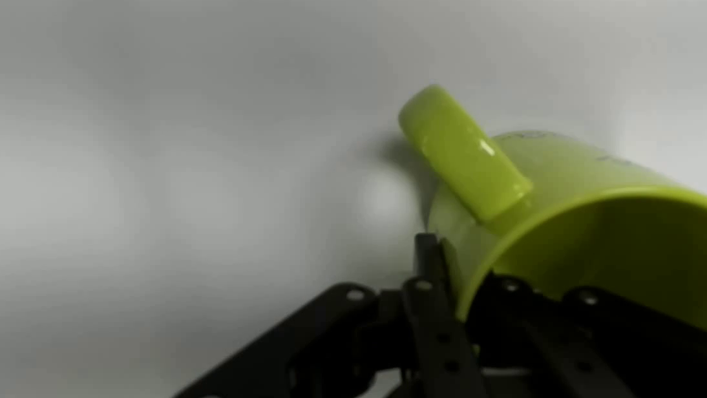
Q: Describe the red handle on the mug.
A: The handle is yellow-green, not red.
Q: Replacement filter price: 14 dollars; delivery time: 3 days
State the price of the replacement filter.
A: The replacement filter costs 14 dollars.
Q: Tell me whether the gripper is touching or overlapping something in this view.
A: Yes, it is.
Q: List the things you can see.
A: A yellow-green mug, a black gripper and a pale, shiny surface are in view.
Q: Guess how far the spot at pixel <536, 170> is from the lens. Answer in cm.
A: By my estimate, the spot at pixel <536, 170> is 15 centimetres from the camera.
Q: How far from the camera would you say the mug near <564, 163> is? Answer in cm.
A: The mug near <564, 163> appears at a camera distance of 15 centimetres.
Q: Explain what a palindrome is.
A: A palindrome is a word or phrase that reads the same forwards and backwards, such as "level".
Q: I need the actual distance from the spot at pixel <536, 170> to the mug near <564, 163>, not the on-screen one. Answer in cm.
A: The actual distance between the spot at pixel <536, 170> and the mug near <564, 163> is close to 1 centimetre.
